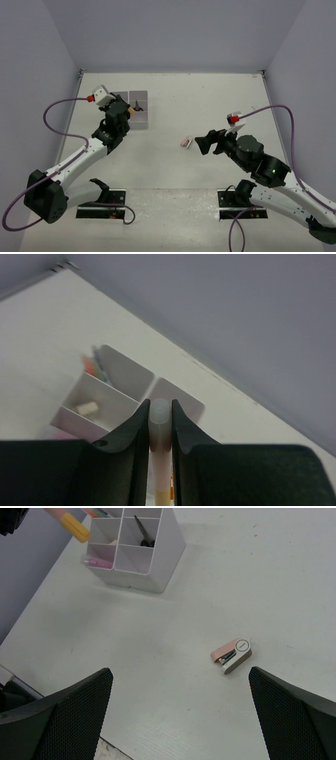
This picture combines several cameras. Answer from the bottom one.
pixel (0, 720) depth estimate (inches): 3.0
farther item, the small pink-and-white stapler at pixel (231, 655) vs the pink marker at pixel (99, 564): pink marker
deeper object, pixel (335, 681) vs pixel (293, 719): pixel (335, 681)
